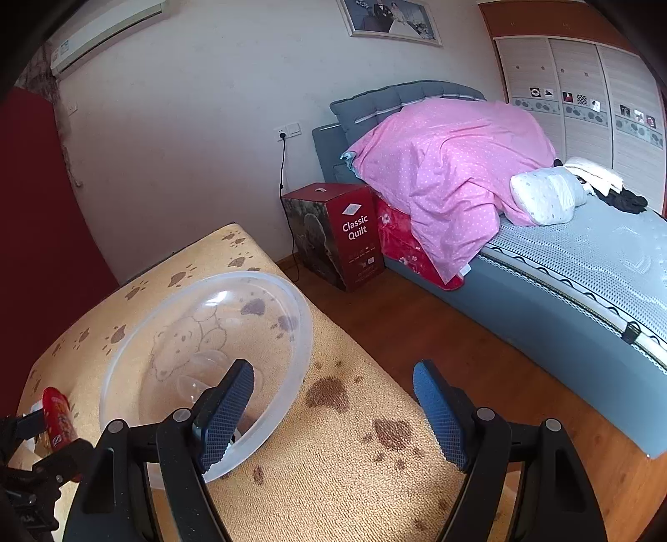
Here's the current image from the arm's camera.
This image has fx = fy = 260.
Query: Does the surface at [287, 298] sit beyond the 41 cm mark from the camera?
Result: No.
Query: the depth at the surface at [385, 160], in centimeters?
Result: That's 110.8 cm.
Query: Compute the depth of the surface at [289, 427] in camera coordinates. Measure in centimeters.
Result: Depth: 15.3 cm.
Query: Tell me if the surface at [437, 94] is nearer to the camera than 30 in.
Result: No.
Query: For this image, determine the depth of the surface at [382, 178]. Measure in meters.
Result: Roughly 1.165 m from the viewpoint.
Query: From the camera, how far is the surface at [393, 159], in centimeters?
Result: I'd say 105.0 cm.
